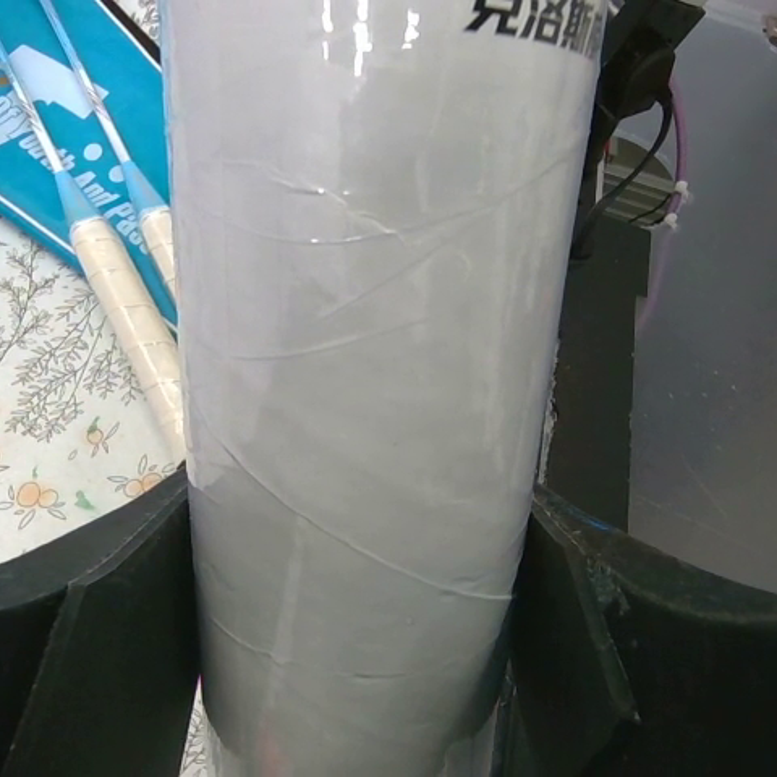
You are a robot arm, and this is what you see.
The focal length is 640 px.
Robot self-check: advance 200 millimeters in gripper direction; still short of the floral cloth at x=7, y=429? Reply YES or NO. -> NO
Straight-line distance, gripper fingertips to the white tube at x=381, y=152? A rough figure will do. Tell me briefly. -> Around 91 millimeters, I'd say.
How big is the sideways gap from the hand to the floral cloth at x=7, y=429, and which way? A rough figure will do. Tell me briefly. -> Just about 187 millimeters left.
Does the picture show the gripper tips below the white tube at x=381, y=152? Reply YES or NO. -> YES.
